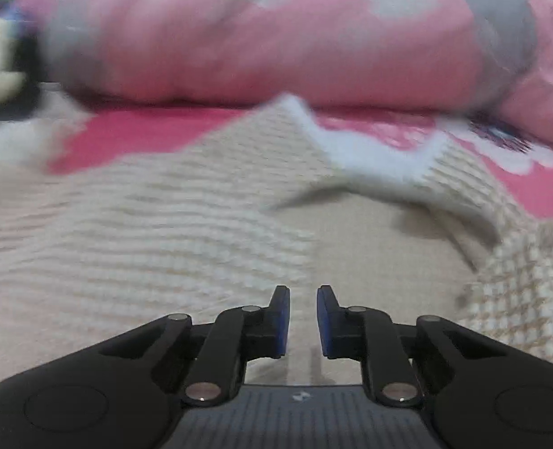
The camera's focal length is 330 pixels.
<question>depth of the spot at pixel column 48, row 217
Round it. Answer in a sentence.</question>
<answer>The distance between the lens and the spot at pixel column 48, row 217 is 27cm.</answer>
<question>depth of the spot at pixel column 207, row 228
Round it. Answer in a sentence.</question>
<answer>The distance between the lens and the spot at pixel column 207, row 228 is 26cm.</answer>
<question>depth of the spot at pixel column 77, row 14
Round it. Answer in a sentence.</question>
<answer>The distance between the lens and the spot at pixel column 77, row 14 is 36cm.</answer>
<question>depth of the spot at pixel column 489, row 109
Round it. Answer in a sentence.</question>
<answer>The distance between the lens and the spot at pixel column 489, row 109 is 42cm.</answer>
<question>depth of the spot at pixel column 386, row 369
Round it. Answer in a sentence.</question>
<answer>The distance between the lens and the spot at pixel column 386, row 369 is 6cm.</answer>
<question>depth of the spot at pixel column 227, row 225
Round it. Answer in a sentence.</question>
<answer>The distance between the lens and the spot at pixel column 227, row 225 is 26cm.</answer>
